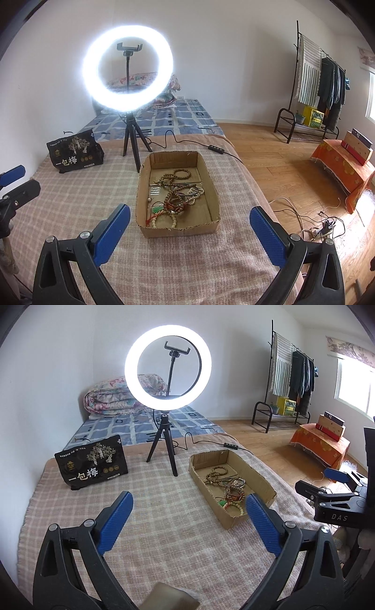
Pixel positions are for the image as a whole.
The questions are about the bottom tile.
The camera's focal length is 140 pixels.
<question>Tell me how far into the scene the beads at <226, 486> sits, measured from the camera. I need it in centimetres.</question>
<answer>41.0 cm</answer>
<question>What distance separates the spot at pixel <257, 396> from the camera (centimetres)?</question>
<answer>204.4 cm</answer>
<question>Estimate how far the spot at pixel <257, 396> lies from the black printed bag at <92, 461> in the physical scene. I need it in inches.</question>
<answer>94.1 in</answer>
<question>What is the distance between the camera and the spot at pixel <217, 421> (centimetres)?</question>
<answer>201.4 cm</answer>
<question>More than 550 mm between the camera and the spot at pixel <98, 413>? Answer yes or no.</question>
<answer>yes</answer>
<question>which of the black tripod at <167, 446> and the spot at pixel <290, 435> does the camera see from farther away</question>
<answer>the spot at pixel <290, 435></answer>
